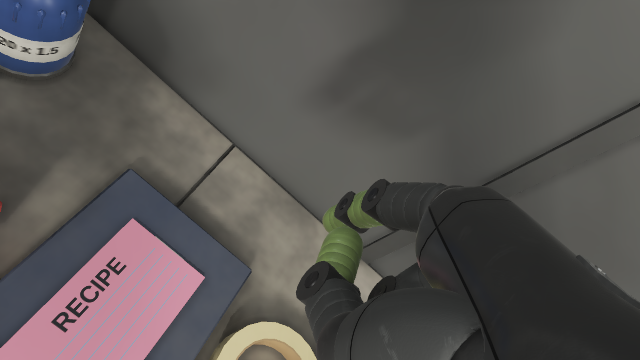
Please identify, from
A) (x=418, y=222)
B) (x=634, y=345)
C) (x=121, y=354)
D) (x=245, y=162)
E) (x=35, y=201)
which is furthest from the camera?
(x=245, y=162)

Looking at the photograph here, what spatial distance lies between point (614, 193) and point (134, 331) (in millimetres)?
376

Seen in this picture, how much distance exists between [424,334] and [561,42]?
0.911 ft

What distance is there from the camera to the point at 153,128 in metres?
0.436

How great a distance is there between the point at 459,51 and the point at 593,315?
11.23 inches

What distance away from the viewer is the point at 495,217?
0.115 m

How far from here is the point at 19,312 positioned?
0.299 metres

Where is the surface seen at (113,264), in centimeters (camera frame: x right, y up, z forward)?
(-15.5, -6.4, 34.3)

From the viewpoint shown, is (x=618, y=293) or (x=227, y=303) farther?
(x=227, y=303)

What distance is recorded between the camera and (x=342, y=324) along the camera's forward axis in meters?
0.123

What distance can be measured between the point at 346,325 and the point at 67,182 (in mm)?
328

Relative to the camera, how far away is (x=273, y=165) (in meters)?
0.485

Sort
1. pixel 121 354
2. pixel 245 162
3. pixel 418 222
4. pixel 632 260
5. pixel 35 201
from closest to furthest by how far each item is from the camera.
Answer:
pixel 418 222 → pixel 121 354 → pixel 35 201 → pixel 632 260 → pixel 245 162

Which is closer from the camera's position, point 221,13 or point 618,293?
point 618,293

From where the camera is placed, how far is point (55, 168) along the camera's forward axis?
1.206 ft

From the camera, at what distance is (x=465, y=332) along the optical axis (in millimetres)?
91

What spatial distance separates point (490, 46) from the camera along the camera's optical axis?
1.054ft

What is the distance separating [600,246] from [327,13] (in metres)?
0.299

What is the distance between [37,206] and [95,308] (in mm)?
94

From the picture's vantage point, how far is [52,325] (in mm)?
304

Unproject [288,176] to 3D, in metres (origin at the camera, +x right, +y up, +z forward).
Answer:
(-0.034, 0.004, 0.487)

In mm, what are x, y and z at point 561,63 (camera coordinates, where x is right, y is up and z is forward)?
(164, 79, 310)
